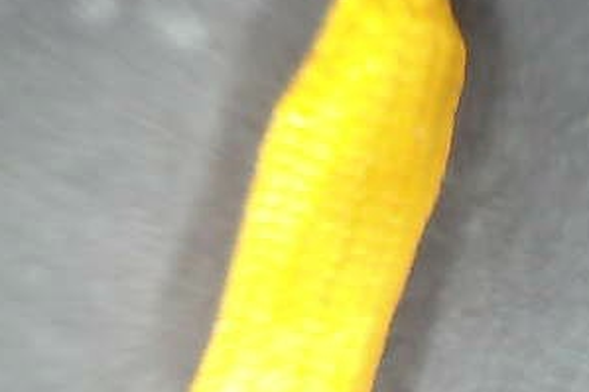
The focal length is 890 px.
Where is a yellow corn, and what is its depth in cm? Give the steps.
Pixel: (355, 144)
Edges: (241, 228), (404, 280)
Size in pixels = sqrt((404 - 241)^2 + (280 - 228)^2) = 171 px
Actual size ≈ 3.8 cm
Distance from the camera = focal length * actual size / size in pixels = 890 * 3.8 / 171 = 19.8 cm
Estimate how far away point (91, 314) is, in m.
0.240
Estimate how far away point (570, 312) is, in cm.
21.5
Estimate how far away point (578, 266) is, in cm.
21.3
